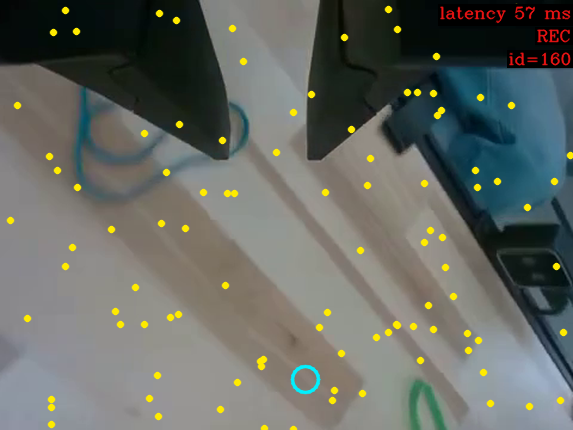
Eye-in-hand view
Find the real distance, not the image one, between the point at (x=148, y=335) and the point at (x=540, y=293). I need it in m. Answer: 0.328
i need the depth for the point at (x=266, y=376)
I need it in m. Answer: 0.202
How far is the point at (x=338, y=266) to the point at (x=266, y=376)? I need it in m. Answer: 0.073
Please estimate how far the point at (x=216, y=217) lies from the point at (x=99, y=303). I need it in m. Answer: 0.063
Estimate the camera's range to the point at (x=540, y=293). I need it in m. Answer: 0.333
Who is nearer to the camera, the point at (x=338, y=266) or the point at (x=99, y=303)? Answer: point at (x=99, y=303)
